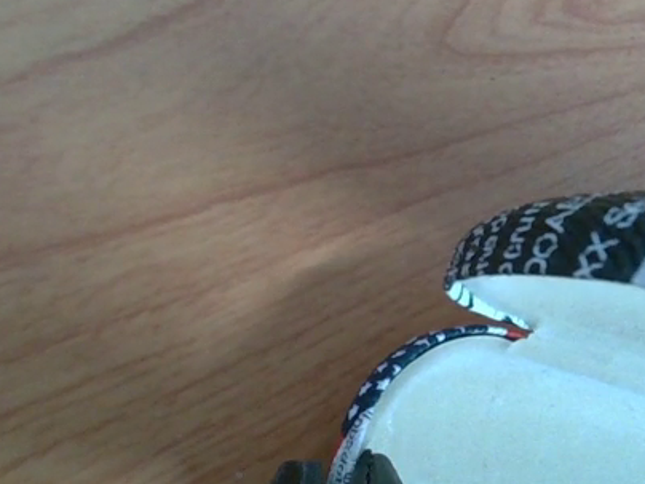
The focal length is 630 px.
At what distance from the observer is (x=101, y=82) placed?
0.094 m

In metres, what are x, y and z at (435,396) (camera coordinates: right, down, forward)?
(0.018, 0.024, 0.097)

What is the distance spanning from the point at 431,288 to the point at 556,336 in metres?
0.024

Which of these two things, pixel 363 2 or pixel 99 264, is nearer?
pixel 99 264

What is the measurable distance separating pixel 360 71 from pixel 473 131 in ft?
0.084

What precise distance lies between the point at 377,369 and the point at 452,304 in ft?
0.081

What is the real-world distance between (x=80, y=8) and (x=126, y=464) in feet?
0.222

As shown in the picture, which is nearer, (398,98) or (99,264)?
(99,264)

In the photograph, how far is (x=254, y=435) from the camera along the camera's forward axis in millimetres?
97

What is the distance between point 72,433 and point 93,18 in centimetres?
6.1

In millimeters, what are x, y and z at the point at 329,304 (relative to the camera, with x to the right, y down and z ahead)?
(1, 10, 105)

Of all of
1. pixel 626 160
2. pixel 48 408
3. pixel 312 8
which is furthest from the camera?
pixel 626 160

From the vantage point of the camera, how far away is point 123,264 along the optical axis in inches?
3.63

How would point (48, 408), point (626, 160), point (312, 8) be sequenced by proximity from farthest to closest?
point (626, 160)
point (312, 8)
point (48, 408)

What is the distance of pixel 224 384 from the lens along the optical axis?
0.315 ft

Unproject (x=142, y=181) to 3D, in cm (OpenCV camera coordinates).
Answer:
(-2.7, -0.9, 9.5)

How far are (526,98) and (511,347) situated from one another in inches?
2.15

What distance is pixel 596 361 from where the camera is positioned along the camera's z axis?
100 mm

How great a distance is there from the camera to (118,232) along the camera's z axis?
92mm

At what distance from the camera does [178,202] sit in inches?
3.80

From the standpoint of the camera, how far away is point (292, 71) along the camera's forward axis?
0.107 metres

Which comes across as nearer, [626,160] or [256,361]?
[256,361]

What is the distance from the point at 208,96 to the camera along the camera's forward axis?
3.95 inches
